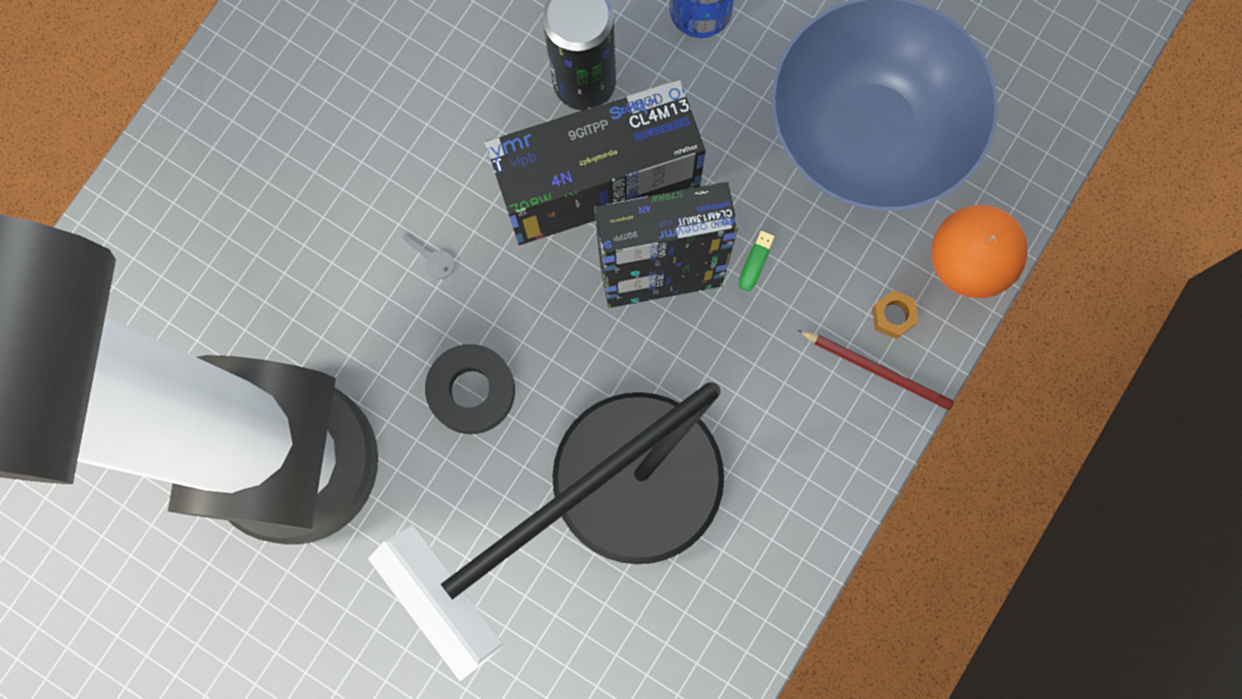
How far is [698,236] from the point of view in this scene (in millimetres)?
927

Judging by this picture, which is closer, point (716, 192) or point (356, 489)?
point (716, 192)

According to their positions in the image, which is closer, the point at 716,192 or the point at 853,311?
the point at 716,192

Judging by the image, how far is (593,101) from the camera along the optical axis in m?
1.107

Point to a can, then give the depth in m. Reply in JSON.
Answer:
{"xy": [580, 50], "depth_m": 1.002}

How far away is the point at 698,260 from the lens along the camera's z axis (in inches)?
39.20

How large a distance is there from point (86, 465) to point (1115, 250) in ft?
5.033

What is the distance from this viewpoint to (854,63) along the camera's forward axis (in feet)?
3.683

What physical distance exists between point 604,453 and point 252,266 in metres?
0.328

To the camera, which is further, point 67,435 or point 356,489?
point 356,489

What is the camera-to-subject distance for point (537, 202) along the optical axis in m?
1.018

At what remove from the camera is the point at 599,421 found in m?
1.063

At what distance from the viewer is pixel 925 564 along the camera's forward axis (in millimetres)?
1958

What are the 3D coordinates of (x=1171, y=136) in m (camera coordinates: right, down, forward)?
(0.843, -0.326, 2.072)

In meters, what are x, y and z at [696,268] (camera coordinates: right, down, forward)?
(0.057, -0.061, 1.019)

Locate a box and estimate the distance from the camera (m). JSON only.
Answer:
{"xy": [666, 244], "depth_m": 0.931}

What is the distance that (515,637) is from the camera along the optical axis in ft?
3.449

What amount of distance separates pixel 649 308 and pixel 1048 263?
113.0 cm

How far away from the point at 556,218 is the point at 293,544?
32.6 cm
